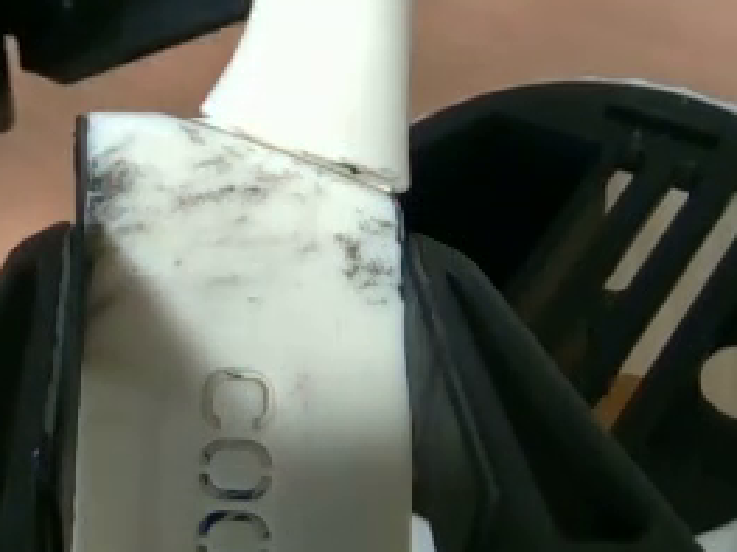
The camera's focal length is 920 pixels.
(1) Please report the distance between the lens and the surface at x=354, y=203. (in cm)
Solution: 13.4 cm.
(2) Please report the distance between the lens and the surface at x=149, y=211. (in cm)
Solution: 12.9 cm.
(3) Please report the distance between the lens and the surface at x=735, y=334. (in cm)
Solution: 25.3 cm.
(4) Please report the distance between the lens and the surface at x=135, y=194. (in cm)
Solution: 12.9 cm.
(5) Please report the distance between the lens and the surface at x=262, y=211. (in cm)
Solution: 13.2 cm.
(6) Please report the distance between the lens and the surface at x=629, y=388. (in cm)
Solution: 25.0 cm.
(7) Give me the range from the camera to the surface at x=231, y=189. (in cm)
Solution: 13.2 cm.
